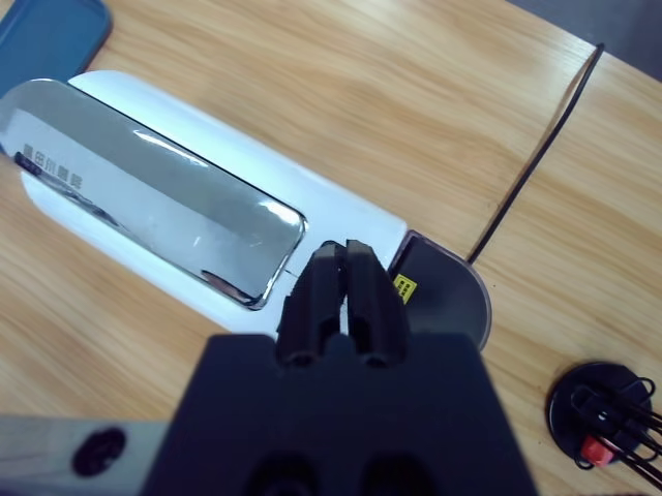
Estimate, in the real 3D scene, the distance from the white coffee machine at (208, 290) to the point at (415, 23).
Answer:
About 39.1 cm.
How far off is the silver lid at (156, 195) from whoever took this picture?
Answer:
About 13.8 cm.
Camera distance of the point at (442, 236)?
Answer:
About 34.5 cm.
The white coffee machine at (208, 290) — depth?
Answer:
About 14.5 cm.
